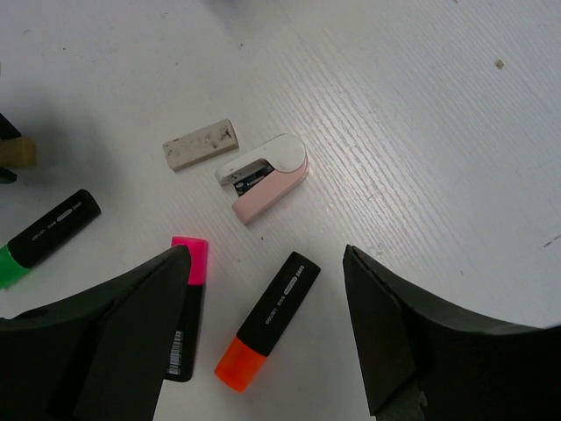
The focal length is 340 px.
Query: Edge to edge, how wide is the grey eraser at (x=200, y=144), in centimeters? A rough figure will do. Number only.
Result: 2
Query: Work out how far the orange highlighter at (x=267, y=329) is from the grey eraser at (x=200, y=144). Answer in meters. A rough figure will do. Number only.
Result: 0.14
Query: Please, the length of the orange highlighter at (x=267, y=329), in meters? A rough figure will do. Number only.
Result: 0.11
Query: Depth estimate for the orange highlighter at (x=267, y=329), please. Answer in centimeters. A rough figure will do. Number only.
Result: 24
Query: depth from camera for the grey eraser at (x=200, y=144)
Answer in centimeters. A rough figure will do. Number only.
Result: 25
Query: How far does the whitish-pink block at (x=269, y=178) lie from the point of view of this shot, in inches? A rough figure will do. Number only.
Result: 9
